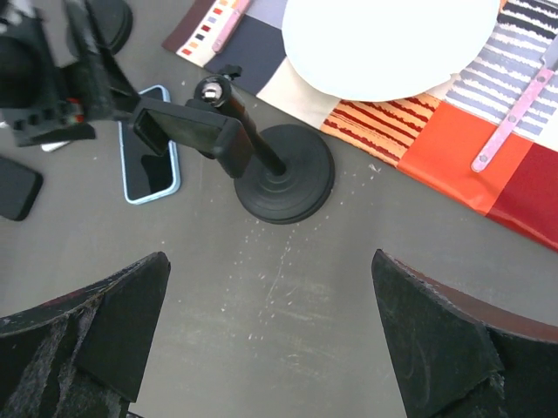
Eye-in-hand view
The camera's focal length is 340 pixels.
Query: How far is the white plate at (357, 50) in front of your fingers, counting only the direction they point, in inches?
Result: Roughly 11.3 inches
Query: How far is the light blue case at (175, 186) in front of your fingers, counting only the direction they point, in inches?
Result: Roughly 8.1 inches
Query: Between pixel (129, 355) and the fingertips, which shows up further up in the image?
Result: The fingertips
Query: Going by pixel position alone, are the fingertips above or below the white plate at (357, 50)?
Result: Below
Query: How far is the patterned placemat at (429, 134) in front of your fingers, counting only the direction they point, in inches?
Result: Roughly 7.8 inches
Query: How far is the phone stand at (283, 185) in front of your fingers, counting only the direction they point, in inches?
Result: Roughly 6.8 inches
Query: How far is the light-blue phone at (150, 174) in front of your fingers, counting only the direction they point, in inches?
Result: Roughly 8.9 inches
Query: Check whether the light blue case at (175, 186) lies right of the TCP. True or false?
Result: False
